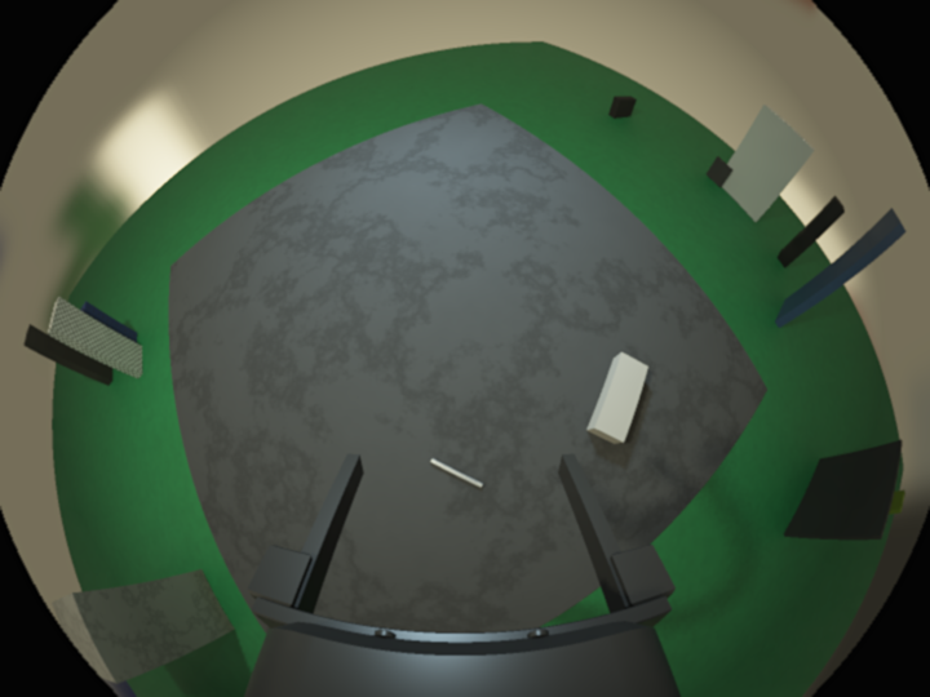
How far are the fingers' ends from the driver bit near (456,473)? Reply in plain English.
Distance from the fingertips to the driver bit near (456,473): 6.5 in.
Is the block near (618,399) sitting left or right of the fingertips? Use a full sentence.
Relative to my fingers, the block near (618,399) is on my right.
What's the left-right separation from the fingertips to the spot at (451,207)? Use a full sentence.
The off-center distance of the spot at (451,207) from the gripper centerline is 0.5 in to the left.
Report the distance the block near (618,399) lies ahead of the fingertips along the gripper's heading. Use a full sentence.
To be level with the block near (618,399), the gripper must still advance 5.7 in.
